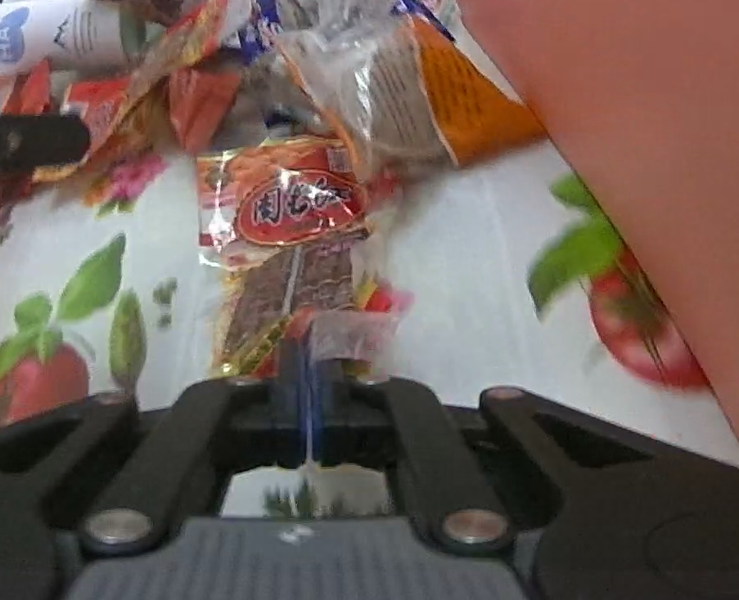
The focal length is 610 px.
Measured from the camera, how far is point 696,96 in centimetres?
11.0

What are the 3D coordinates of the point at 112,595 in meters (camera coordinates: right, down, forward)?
(-0.022, 0.028, 0.047)

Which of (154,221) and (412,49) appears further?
(154,221)

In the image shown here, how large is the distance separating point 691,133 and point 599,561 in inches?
4.01

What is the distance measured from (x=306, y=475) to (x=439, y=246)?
97 mm

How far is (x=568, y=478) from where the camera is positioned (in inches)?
2.72

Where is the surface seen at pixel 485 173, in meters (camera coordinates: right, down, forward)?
(0.048, -0.051, 0.242)

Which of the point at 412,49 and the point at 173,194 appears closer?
the point at 412,49

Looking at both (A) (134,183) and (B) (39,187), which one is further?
(B) (39,187)

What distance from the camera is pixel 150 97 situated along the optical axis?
0.982 ft

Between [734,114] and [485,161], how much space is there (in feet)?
0.499

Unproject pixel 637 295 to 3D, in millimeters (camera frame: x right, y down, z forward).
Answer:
(88, 1, 186)

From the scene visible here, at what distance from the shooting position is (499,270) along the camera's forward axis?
0.211 meters

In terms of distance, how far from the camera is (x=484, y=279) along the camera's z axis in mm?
210

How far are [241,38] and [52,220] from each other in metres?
0.152

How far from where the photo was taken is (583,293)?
0.636 ft

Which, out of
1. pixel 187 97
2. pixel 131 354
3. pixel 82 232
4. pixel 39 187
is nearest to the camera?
pixel 131 354

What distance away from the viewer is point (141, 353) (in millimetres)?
234

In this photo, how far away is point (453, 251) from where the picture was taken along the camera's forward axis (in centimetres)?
22.2

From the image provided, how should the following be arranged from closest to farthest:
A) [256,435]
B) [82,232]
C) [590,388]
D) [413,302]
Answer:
[256,435], [590,388], [413,302], [82,232]

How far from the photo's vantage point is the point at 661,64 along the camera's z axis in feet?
0.390

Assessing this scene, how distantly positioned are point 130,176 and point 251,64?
3.79 inches

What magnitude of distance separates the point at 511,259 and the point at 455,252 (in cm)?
2.1
